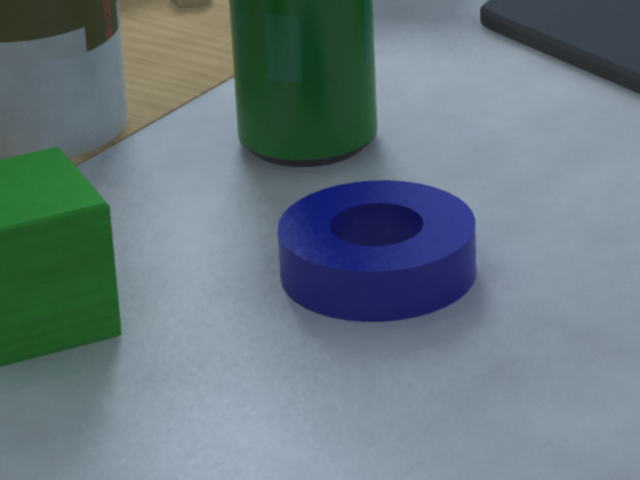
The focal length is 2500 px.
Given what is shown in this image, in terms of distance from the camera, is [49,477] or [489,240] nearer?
[49,477]

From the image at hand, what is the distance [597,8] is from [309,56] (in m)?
0.176

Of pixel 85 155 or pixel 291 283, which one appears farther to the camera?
pixel 85 155

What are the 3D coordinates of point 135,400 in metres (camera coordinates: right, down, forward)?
(-0.058, 0.051, 0.789)

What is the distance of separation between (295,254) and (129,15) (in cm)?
26.9

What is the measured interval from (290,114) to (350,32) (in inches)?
1.48

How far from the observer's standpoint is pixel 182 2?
107.2 centimetres

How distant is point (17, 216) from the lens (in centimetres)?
79.6

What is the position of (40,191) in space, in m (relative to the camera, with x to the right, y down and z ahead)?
(-0.091, -0.016, 0.811)

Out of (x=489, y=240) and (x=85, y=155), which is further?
(x=85, y=155)

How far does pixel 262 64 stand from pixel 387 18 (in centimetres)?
15.3

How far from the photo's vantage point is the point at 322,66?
909mm

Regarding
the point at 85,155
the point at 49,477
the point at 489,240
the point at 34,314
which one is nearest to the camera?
the point at 49,477

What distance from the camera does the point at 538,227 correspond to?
0.880m

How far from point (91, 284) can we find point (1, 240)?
37 millimetres

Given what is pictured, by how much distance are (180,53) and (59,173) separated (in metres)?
0.216

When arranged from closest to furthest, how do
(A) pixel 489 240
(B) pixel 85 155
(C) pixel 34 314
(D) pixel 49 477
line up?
(D) pixel 49 477 < (C) pixel 34 314 < (A) pixel 489 240 < (B) pixel 85 155

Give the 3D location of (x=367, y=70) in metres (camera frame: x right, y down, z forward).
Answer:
(0.018, -0.063, 0.924)

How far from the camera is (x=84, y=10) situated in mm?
926

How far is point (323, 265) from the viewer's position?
32.37 inches

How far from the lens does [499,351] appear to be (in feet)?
2.642

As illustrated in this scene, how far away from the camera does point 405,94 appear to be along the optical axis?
0.985 meters

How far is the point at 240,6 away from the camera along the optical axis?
2.982 feet
